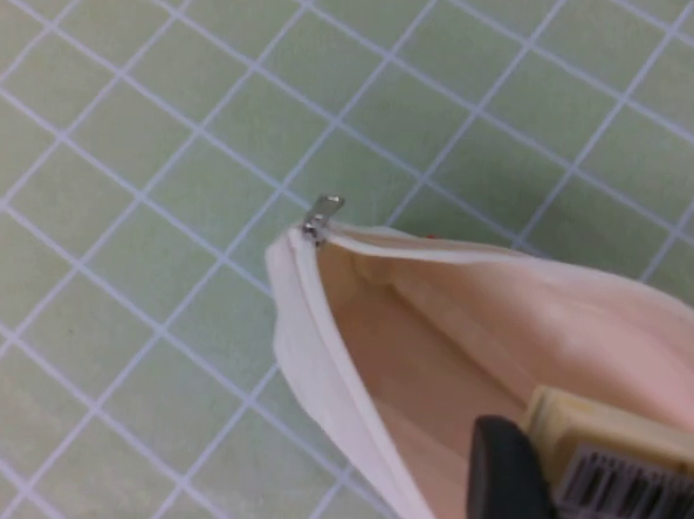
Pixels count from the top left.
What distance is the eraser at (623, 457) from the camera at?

4.6 inches

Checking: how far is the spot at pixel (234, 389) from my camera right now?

11.7 inches

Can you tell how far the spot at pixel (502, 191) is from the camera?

12.5 inches

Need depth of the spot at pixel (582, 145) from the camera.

12.7 inches

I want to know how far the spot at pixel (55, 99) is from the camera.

13.7 inches

